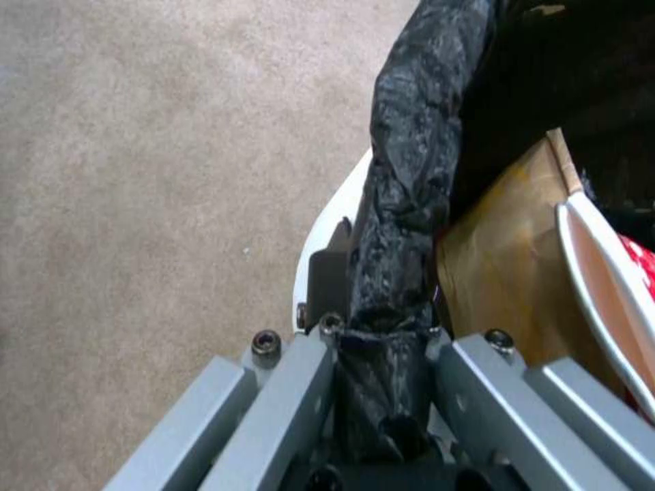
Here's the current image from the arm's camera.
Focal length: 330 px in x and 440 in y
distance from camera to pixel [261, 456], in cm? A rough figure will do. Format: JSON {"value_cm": 6}
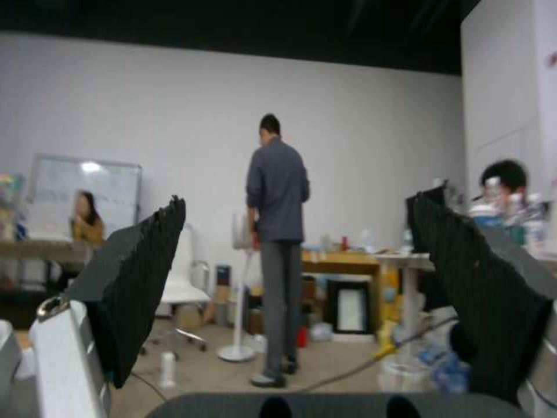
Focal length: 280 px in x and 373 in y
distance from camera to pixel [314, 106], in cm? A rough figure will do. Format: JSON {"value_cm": 445}
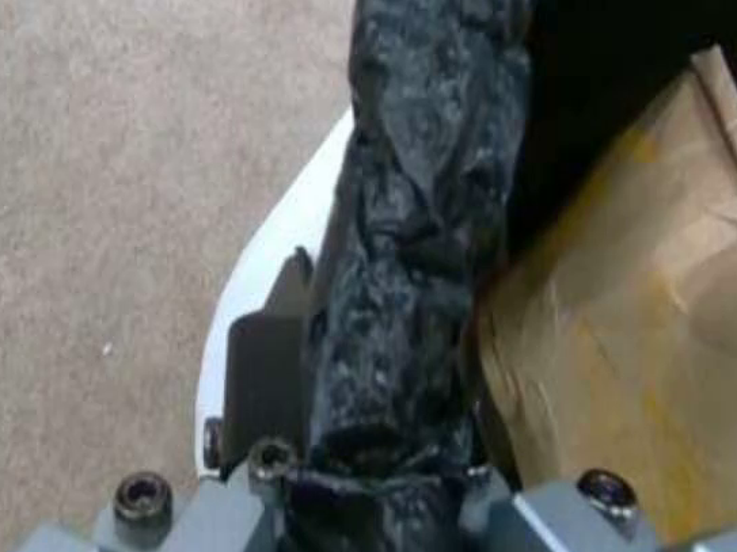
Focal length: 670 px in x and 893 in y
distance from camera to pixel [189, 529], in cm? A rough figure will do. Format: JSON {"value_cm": 9}
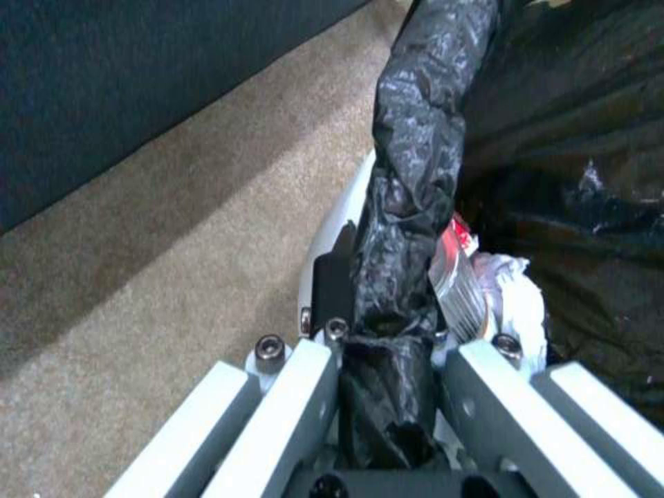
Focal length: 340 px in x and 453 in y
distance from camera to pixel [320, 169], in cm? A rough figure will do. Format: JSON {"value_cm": 53}
